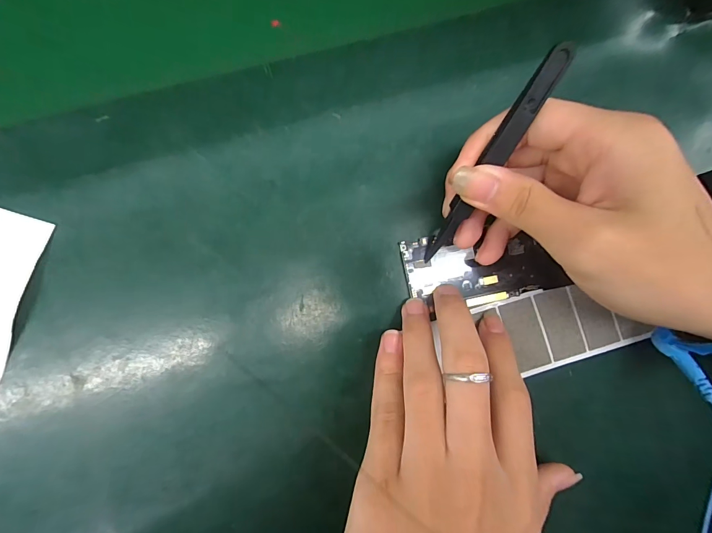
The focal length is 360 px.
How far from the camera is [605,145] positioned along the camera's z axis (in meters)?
0.142

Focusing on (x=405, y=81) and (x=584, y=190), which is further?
(x=405, y=81)

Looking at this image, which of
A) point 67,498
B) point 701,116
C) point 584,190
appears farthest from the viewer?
point 701,116

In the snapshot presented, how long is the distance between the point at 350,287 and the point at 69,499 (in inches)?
7.59

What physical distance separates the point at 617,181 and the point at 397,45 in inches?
5.66

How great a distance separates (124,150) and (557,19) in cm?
26.8

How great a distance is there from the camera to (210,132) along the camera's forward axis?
0.205 metres

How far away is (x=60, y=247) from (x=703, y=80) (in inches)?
15.68

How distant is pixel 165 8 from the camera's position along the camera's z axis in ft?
0.831

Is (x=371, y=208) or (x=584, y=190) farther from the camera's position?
(x=371, y=208)

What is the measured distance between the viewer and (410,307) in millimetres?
198

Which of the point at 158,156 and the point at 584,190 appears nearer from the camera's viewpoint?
the point at 584,190

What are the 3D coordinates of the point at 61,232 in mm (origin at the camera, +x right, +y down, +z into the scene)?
(-166, -19, 201)

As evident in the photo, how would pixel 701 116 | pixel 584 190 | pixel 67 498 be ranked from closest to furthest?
1. pixel 584 190
2. pixel 67 498
3. pixel 701 116

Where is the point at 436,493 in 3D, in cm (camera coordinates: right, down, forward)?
(3.2, 8.9, 14.0)

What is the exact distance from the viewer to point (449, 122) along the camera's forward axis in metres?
0.212

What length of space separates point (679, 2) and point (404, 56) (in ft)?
0.547

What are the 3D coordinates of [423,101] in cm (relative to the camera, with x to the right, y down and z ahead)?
(4.0, -9.9, 21.3)

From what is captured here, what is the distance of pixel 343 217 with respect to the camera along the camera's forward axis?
0.209 metres

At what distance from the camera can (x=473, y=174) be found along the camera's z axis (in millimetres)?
162

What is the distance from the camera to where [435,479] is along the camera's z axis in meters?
0.143

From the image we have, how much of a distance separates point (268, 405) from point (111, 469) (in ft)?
0.302

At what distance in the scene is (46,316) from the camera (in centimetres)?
19.8
